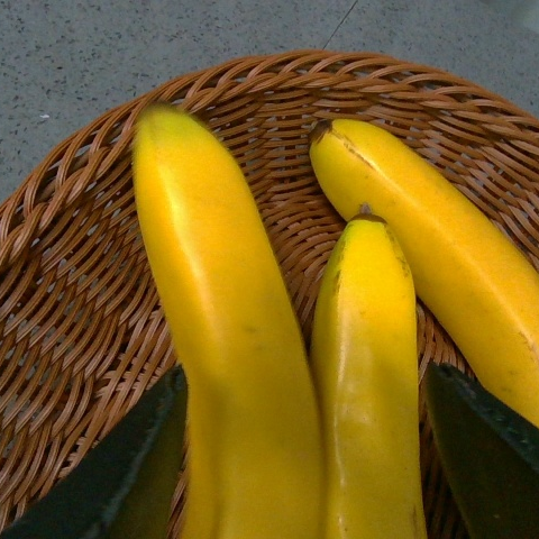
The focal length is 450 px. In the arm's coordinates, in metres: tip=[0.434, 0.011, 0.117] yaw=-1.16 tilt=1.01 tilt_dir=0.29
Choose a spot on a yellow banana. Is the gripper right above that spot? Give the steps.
Yellow banana: pixel (256, 463)
Where the gripper would land: (270, 394)
Error right in the picture ≈ -0.002 m
Error up in the picture ≈ -0.017 m
Picture right, in the arm's axes = (cos(yaw), sin(yaw)) = (cos(-1.16), sin(-1.16)) = (0.399, -0.917)
Picture up, in the arm's axes = (-sin(yaw), cos(yaw)) = (0.917, 0.399)
Move = error right × picture right + error up × picture up = -0.002 × (0.399, -0.917) + (-0.017) × (0.917, 0.399) = (-0.016, -0.005) m
Target = tip + move = (0.434, 0.011) + (-0.016, -0.005) = (0.418, 0.006) m
Length of the move = √((-0.016)² + (-0.005)²) = 0.017 m
Lined up (within 0.02 m)? 0.017 < 0.02, so yes
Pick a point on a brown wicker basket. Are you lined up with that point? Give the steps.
Brown wicker basket: pixel (34, 339)
Where the gripper would land: (270, 394)
Error right in the picture ≈ -0.070 m
Error up in the picture ≈ 0.021 m
Picture right, in the arm's axes = (cos(yaw), sin(yaw)) = (cos(-1.16), sin(-1.16)) = (0.399, -0.917)
Picture up, in the arm's axes = (-sin(yaw), cos(yaw)) = (0.917, 0.399)
Move = error right × picture right + error up × picture up = -0.070 × (0.399, -0.917) + 0.021 × (0.917, 0.399) = (-0.009, 0.073) m
Target = tip + move = (0.434, 0.011) + (-0.009, 0.073) = (0.425, 0.084) m
Length of the move = √((-0.009)² + 0.073²) = 0.074 m
Lined up (within 0.02 m)? 0.074 ≥ 0.02, so no
